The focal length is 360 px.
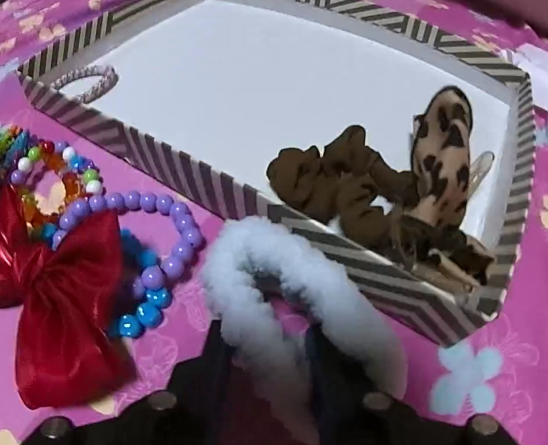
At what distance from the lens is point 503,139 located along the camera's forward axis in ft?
0.697

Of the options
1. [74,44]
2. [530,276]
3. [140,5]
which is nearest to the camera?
[530,276]

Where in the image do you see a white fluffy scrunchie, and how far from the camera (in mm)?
[297, 286], 110 mm

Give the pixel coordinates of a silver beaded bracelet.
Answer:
(87, 82)

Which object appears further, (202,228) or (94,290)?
(202,228)

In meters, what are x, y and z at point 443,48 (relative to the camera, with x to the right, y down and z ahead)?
(0.139, -0.144, 0.244)

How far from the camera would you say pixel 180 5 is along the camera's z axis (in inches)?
12.24

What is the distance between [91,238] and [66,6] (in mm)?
428

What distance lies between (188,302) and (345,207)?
0.077m

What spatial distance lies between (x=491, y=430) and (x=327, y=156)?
5.23 inches

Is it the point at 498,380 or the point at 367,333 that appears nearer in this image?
the point at 367,333

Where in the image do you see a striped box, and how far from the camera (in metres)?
[187, 187], 0.164 metres

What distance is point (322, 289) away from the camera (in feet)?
0.344

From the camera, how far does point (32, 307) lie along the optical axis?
0.119 metres

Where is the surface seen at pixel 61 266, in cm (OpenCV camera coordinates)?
(-8.6, 1.7, 12.6)

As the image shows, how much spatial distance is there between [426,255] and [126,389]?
0.403ft

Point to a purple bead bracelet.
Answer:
[169,239]

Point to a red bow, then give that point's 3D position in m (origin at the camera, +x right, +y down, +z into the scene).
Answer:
(58, 298), at (-0.084, 0.029, 0.119)

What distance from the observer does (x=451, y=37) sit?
0.764 feet

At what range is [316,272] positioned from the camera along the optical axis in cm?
10.7

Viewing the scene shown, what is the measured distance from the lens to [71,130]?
0.695 feet

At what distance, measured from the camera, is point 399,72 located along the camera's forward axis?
0.824 ft
